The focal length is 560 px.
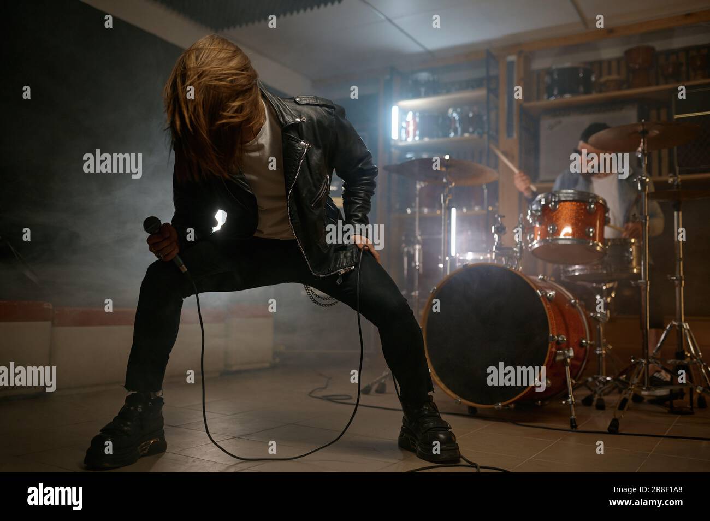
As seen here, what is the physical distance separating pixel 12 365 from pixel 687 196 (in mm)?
3214

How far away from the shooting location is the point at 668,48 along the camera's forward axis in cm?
421

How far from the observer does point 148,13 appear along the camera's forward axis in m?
3.68

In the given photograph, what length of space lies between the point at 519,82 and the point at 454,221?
189 centimetres

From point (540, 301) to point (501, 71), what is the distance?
304cm

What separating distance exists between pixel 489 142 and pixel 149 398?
11.8ft

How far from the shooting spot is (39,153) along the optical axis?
9.67 feet

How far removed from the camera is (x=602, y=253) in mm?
2861

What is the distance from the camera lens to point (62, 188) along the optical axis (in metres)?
3.08

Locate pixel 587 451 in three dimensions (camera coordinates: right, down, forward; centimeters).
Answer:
(73, 60, 176)

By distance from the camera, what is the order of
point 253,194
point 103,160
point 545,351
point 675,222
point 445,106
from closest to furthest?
point 253,194
point 545,351
point 675,222
point 103,160
point 445,106

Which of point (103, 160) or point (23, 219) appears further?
point (103, 160)

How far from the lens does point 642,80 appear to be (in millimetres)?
4160

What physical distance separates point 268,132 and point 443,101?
3.60 meters

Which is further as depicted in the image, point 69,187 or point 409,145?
point 409,145

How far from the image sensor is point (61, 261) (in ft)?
10.2

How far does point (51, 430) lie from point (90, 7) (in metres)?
2.48

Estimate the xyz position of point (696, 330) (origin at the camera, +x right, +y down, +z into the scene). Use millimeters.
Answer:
(2089, 427, 3436)

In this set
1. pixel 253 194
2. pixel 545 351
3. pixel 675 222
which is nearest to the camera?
pixel 253 194

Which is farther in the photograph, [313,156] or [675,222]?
[675,222]

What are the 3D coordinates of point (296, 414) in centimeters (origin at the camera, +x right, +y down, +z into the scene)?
(-24, 64, 234)

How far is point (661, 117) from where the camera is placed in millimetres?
4281

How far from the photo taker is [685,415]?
253 centimetres
